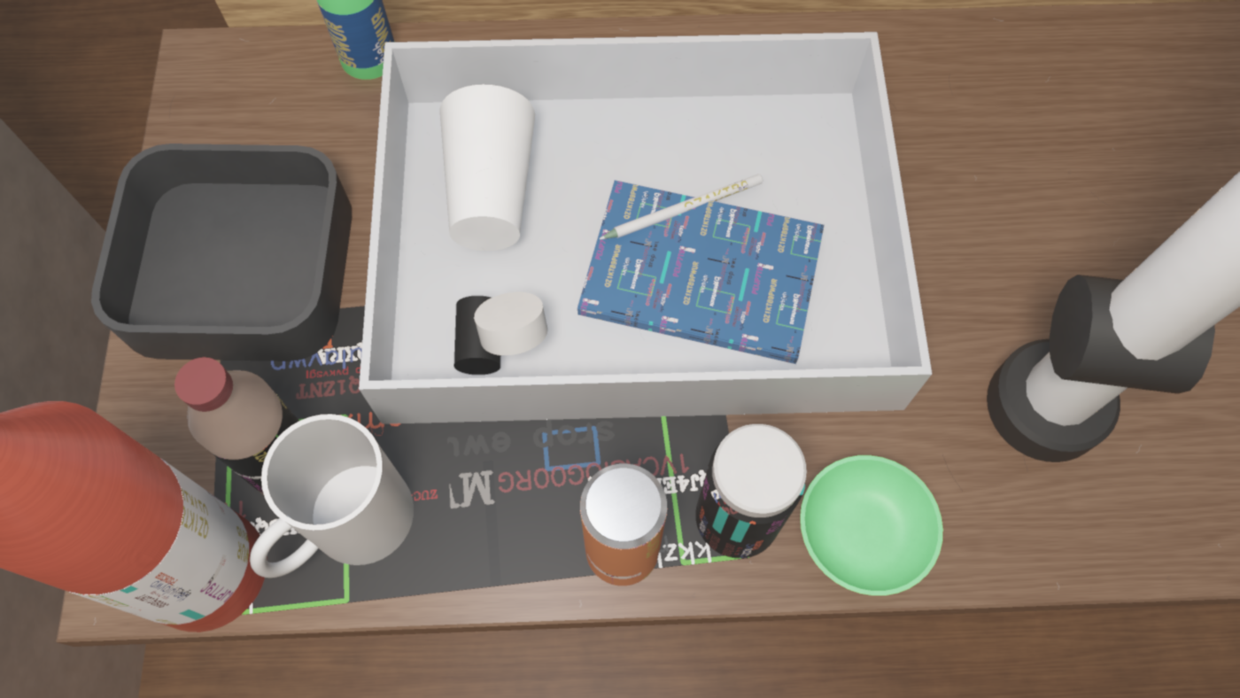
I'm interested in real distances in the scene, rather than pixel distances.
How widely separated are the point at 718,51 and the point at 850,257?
0.201 meters

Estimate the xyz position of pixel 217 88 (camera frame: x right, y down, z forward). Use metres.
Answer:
(-0.356, -0.230, 0.901)

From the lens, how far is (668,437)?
77.4 centimetres

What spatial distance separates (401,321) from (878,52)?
0.440m

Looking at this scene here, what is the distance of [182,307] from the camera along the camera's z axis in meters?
0.812

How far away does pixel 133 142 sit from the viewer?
5.430 ft

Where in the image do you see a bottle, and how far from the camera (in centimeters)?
[233, 415], 62.8 centimeters

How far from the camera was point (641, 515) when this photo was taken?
2.016 ft

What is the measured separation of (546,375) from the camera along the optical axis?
2.594 feet

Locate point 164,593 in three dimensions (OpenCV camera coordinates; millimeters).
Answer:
(-273, 146, 611)

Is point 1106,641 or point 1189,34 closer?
point 1189,34

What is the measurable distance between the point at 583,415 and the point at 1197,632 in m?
1.041

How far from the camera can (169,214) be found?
2.773 ft

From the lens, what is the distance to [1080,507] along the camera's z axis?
75.5cm

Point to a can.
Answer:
(623,523)

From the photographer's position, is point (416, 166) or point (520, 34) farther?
point (520, 34)

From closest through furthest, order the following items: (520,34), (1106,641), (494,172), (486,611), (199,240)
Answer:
(486,611), (494,172), (199,240), (520,34), (1106,641)

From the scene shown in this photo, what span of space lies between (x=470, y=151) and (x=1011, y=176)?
0.456 m

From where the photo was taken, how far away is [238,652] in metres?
1.344
